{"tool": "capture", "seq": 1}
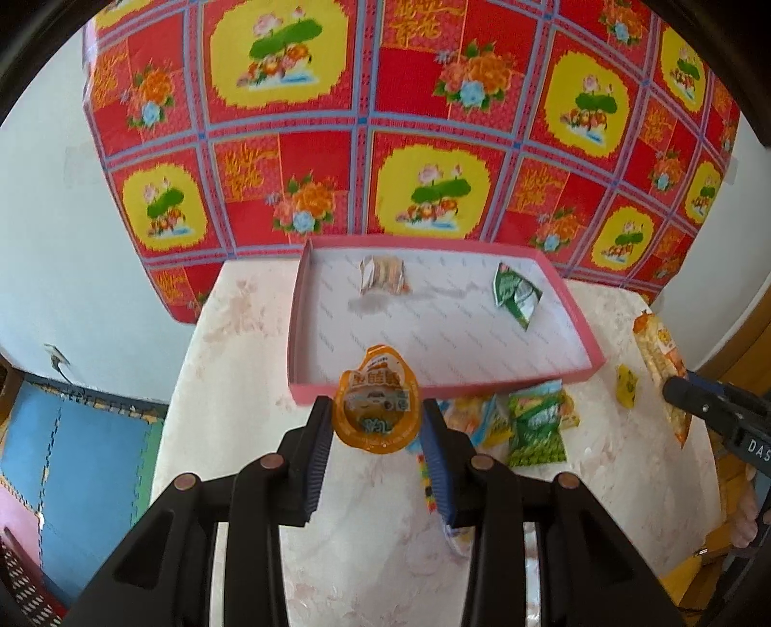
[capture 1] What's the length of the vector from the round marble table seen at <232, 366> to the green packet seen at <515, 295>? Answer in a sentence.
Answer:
The estimated distance from the green packet seen at <515, 295> to the round marble table seen at <232, 366> is 27.2cm.
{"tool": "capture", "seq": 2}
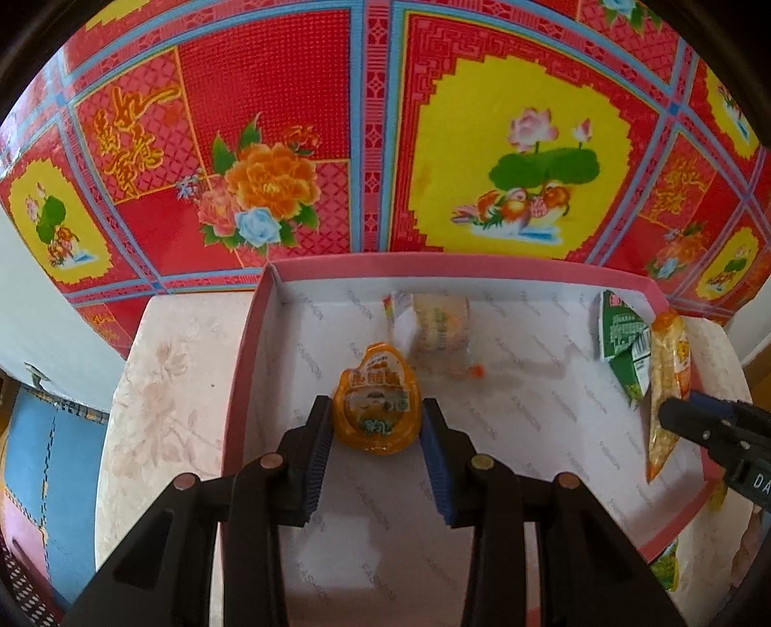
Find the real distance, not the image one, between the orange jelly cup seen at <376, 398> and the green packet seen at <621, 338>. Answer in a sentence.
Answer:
From the orange jelly cup seen at <376, 398> to the green packet seen at <621, 338> it is 14.9cm.
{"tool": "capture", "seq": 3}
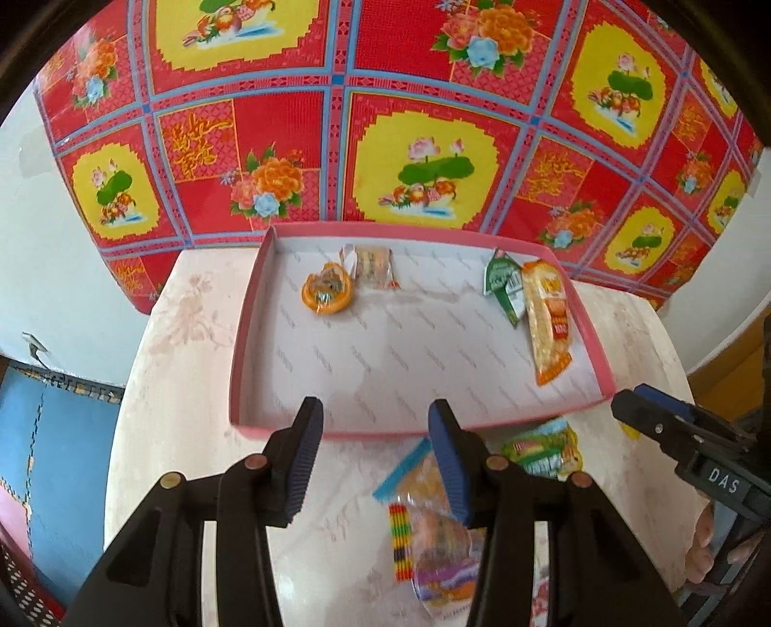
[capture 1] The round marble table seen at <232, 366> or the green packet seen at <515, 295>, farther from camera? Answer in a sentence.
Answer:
Of the round marble table seen at <232, 366> and the green packet seen at <515, 295>, the one sitting further away is the green packet.
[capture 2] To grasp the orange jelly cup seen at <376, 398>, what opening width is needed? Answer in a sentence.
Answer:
The real width of the orange jelly cup seen at <376, 398> is roughly 3.6cm.
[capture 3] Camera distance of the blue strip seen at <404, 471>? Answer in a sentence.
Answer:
The distance from the camera to the blue strip seen at <404, 471> comes out to 16.3cm.
